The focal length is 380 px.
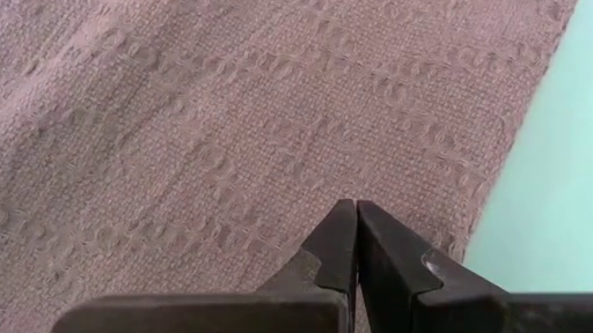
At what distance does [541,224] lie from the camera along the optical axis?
13.4 centimetres

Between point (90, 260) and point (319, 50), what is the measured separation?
11.1 cm

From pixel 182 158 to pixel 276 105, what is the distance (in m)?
0.039

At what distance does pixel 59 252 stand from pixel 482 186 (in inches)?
5.82

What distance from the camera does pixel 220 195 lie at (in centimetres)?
13.4

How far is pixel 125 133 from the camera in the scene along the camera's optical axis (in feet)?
0.472

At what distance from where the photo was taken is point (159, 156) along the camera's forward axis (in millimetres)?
140

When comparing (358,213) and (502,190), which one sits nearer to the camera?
(358,213)

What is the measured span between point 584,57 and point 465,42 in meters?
0.056

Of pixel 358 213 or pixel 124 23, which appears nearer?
pixel 358 213

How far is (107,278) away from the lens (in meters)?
0.133

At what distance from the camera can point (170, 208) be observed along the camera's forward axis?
5.32 inches

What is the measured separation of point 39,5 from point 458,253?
190 mm

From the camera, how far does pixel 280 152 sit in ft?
0.443

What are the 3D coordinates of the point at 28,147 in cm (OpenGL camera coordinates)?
(-9.9, 0.7, -14.4)

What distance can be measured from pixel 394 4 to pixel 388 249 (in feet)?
0.352

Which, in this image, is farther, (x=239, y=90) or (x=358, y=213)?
(x=239, y=90)

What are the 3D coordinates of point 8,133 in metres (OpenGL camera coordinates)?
(-0.107, 0.012, -0.144)

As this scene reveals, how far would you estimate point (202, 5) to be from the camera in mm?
151

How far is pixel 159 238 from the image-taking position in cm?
13.3

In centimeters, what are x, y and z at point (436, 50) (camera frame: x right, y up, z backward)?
(5.2, 4.3, -13.5)
